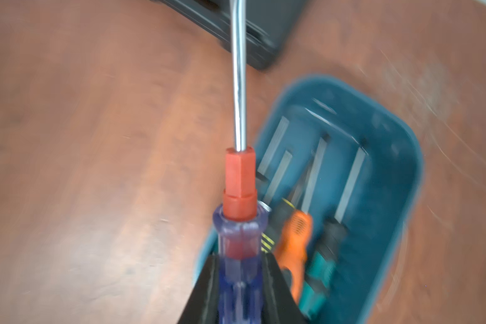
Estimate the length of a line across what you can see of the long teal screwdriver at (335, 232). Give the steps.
Physical size ≈ 2.6 cm
Edges: (323, 229), (345, 236)
Apparent size = sqrt((345 - 323)^2 + (236 - 229)^2) = 23 px
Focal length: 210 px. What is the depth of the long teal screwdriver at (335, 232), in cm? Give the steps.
Depth = focal length * physical size / apparent size = 210 * 2.6 / 23 = 23.7 cm
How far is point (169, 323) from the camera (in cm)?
23.9
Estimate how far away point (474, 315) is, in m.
0.279
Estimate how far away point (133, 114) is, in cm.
25.0
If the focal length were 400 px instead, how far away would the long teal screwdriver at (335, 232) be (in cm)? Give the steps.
Depth = focal length * physical size / apparent size = 400 * 2.6 / 23 = 45.2 cm
